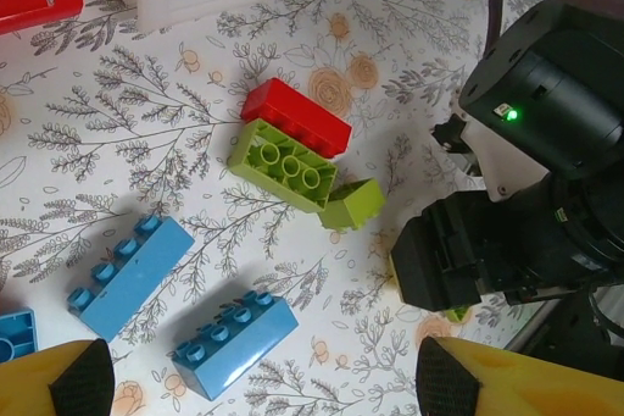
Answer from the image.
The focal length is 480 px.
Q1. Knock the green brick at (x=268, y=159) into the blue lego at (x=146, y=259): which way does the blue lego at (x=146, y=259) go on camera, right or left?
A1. Left.

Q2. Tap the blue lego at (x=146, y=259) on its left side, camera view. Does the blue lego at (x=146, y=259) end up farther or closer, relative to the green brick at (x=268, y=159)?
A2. Closer.

